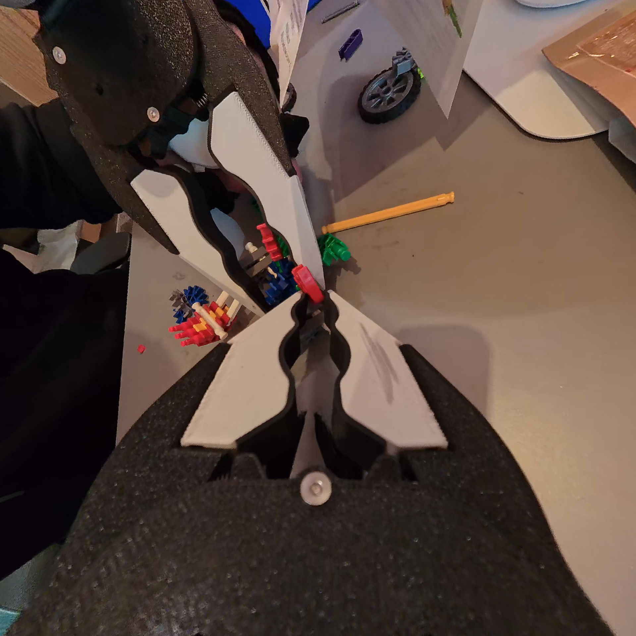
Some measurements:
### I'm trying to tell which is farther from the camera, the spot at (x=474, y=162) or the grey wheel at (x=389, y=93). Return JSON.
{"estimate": "grey wheel at (x=389, y=93)"}

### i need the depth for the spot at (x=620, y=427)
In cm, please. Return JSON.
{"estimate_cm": 10.6}

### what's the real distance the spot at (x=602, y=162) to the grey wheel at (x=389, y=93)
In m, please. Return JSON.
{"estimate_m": 0.143}

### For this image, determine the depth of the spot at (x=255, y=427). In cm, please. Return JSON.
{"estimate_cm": 6.6}

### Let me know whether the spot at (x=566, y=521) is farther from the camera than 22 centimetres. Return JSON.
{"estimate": false}

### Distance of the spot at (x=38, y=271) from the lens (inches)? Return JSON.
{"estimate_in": 76.0}

